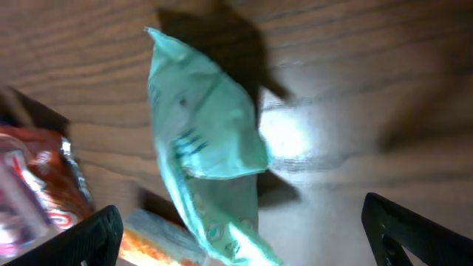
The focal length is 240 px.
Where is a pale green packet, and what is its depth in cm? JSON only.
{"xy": [209, 145], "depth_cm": 8.8}
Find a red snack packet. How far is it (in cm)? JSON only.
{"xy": [30, 146], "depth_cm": 16.4}
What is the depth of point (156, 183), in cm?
17.4
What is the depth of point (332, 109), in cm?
10.2
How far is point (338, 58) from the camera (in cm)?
9.0
